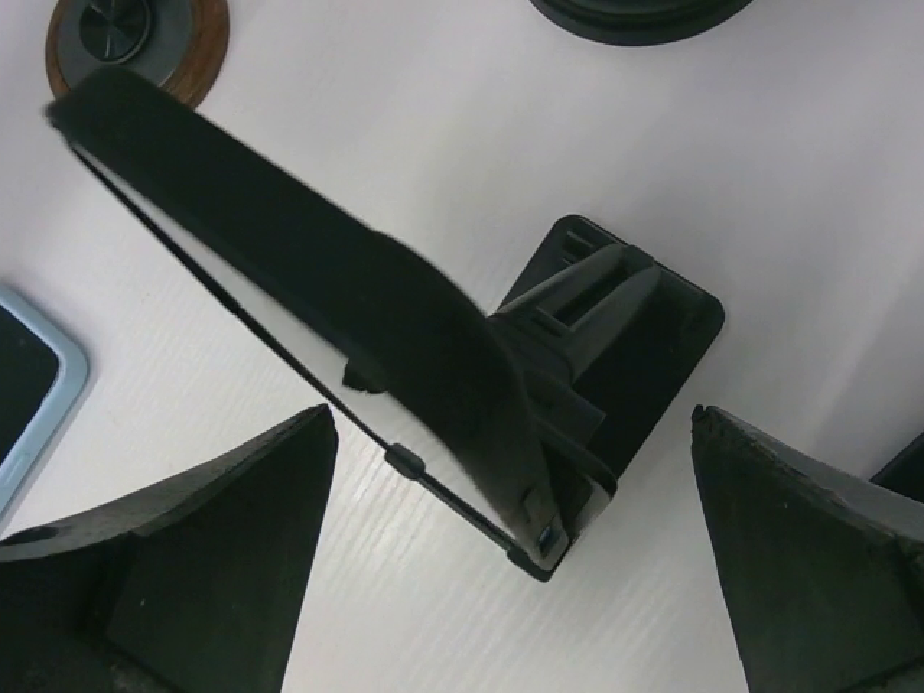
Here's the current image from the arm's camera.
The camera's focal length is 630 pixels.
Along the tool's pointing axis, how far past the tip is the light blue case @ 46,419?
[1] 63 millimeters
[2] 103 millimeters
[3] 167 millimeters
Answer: [1]
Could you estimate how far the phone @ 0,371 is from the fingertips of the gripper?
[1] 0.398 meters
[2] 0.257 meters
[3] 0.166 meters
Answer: [2]
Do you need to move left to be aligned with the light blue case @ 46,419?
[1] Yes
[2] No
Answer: [1]
